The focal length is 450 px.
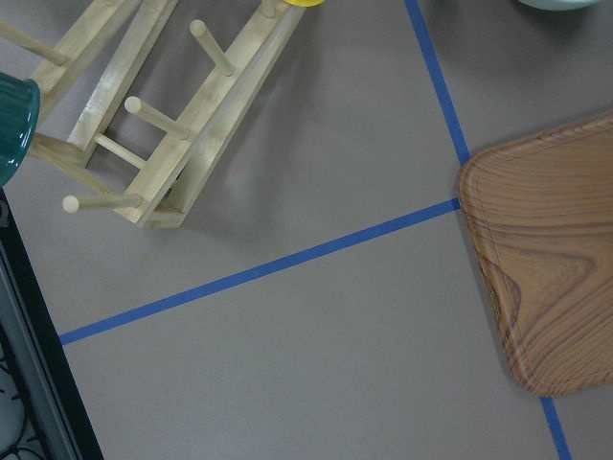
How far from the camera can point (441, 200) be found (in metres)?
0.381

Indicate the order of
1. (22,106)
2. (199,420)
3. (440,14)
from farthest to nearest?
(199,420), (440,14), (22,106)

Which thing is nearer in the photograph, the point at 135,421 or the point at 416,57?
the point at 416,57

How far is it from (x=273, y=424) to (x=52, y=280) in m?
0.239

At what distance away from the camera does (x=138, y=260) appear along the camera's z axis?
0.400 meters

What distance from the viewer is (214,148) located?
376 millimetres

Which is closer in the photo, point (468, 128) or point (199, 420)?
point (468, 128)

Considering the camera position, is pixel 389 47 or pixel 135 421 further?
pixel 135 421

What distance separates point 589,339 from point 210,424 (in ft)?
1.093

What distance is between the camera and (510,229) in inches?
14.46

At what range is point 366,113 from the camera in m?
0.383

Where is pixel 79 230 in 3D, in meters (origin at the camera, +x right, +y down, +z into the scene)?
(-0.205, -0.002, 0.402)

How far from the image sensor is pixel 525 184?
1.197ft

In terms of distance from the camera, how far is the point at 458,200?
38.0 centimetres

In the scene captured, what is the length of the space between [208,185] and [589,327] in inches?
13.50

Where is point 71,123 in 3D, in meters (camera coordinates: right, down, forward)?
(-0.212, -0.098, 0.400)

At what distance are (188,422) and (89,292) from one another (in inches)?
5.80

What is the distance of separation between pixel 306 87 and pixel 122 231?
0.682ft

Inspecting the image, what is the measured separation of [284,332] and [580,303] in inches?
9.78

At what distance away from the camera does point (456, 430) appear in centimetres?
38.7

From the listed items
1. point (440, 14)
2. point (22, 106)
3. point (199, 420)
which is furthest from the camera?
point (199, 420)

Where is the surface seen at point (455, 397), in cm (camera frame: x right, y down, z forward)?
(12.9, 14.2, 38.6)

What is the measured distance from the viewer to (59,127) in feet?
1.315
